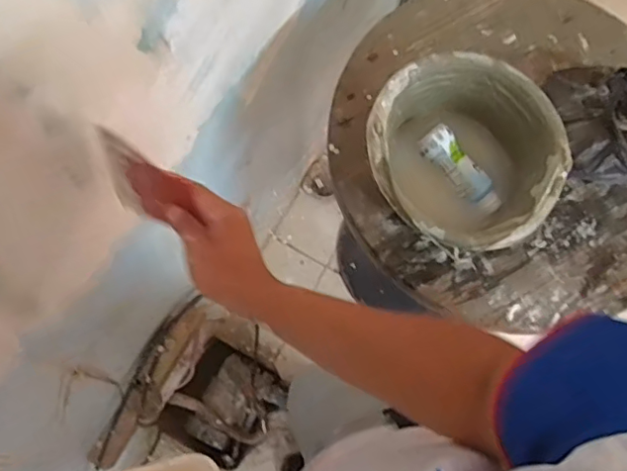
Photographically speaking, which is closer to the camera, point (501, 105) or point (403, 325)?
point (403, 325)

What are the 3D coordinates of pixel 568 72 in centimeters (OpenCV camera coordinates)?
(39.5, -25.2, 86.6)

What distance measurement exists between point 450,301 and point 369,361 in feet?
1.16

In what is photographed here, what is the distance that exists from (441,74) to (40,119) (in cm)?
50.3

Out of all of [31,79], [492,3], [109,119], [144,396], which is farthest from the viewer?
[144,396]

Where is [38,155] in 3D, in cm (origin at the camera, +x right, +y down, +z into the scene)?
(-23.8, -6.9, 48.1)

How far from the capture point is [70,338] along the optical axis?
2.549 ft

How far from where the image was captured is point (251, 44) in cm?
80.6

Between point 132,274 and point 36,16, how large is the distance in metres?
0.51

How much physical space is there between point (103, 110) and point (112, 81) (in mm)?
28

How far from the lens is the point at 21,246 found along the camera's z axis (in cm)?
54.0

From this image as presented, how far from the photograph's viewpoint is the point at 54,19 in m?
0.42

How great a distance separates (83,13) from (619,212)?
0.77 m

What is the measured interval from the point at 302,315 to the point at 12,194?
0.892 ft

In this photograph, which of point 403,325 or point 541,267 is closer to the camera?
point 403,325

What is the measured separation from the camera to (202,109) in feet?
2.48

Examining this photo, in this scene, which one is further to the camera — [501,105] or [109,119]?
[501,105]

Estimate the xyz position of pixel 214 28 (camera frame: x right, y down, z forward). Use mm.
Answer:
(-118, -246, 663)

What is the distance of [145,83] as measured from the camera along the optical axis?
1.888 feet

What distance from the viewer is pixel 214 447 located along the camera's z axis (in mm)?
1424

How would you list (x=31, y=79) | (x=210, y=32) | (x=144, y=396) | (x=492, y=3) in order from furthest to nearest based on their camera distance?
1. (x=144, y=396)
2. (x=492, y=3)
3. (x=210, y=32)
4. (x=31, y=79)

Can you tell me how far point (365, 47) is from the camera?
35.73 inches

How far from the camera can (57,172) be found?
521 millimetres
